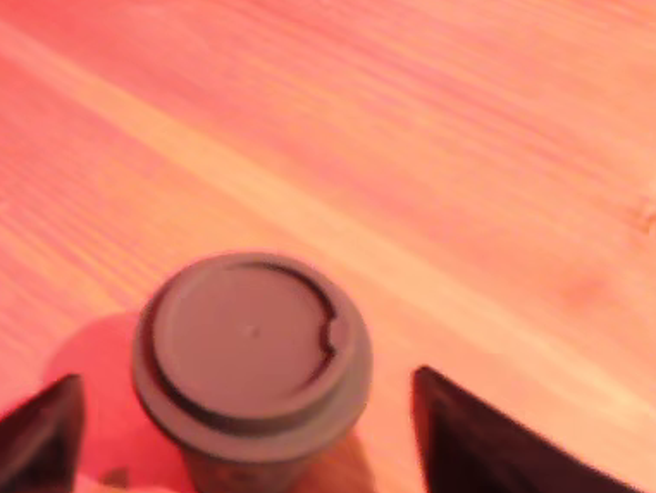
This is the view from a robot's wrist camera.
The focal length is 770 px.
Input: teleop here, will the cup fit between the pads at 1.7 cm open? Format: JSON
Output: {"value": false}
